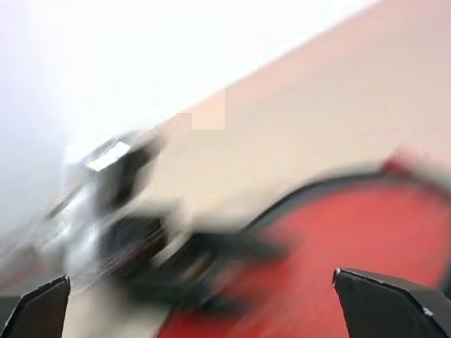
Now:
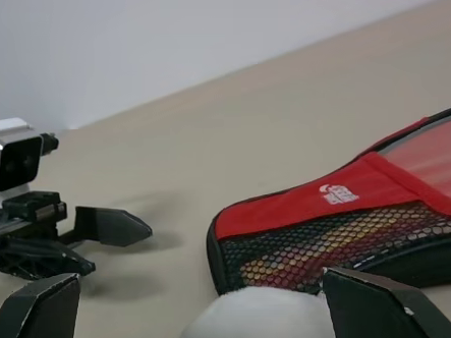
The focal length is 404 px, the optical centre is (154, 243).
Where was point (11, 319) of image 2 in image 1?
on the gripper
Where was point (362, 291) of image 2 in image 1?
on the gripper
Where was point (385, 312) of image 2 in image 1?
on the gripper
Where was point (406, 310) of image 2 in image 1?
on the gripper
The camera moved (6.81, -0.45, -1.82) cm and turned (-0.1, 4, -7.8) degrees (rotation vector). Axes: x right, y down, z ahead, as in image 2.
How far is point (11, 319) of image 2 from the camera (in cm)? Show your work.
In image 1: it moves with the camera, so can't triangulate
Estimated depth ≈ 7.2 cm
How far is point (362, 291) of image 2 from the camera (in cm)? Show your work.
In image 1: it moves with the camera, so can't triangulate
Estimated depth ≈ 8.3 cm
